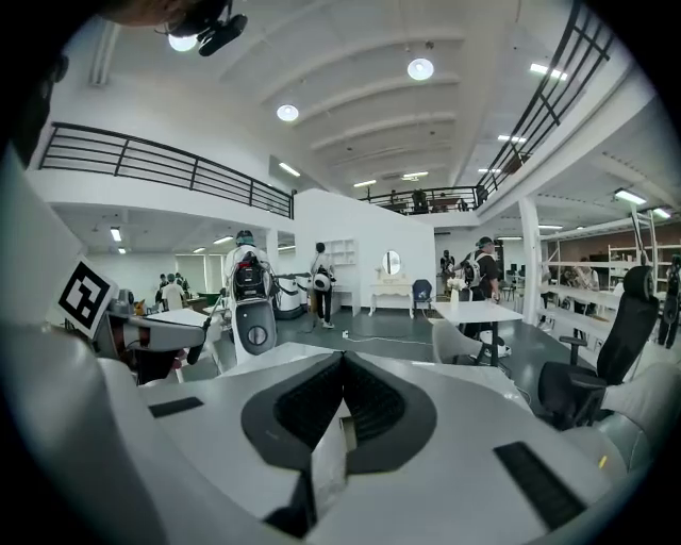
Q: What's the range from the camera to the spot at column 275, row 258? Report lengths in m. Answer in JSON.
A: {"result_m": 3.97}
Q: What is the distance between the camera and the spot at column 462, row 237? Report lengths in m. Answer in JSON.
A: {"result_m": 4.81}
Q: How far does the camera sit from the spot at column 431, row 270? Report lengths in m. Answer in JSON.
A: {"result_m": 3.41}
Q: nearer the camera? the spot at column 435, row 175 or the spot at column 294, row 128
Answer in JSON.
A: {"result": "spot at column 294, row 128"}
